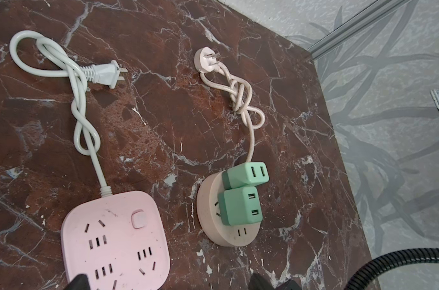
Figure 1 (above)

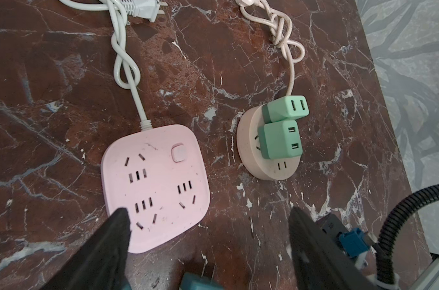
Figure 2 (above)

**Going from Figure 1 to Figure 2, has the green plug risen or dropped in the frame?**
risen

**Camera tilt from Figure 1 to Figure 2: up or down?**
down

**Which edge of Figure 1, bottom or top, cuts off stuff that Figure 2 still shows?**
bottom

